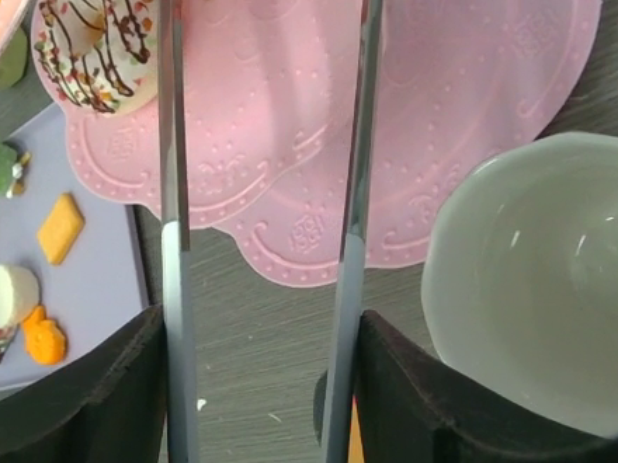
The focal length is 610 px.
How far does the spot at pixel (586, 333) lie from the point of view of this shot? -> Around 24.3 cm
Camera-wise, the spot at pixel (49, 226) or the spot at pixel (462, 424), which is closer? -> The spot at pixel (462, 424)
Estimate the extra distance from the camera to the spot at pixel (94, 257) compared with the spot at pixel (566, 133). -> Around 30.9 cm
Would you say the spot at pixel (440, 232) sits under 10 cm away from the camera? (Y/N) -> N
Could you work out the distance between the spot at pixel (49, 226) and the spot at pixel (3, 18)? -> Around 37.8 cm
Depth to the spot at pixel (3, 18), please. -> Around 14.6 cm
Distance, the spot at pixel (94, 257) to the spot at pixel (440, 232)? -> Around 35.6 cm
